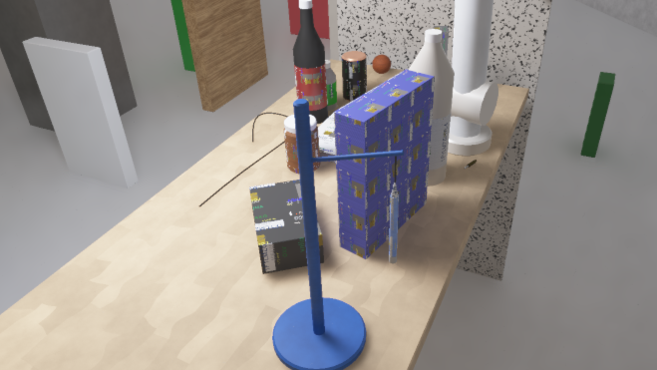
Q: Not the pixel distance, the real one: how far is pixel (541, 319) from pixel (340, 322) (meters)?
A: 1.28 m
Q: Depth reading at pixel (340, 322) (meters)?
A: 0.80 m
Q: Which is the closer of the two, the box at (280, 226) or the bottle at (310, 64)?
A: the box
Q: What's the range from the camera to pixel (234, 364) (meters)?
A: 0.76 m
Q: What is the depth value of the can at (354, 75) (meters)?
A: 1.40 m
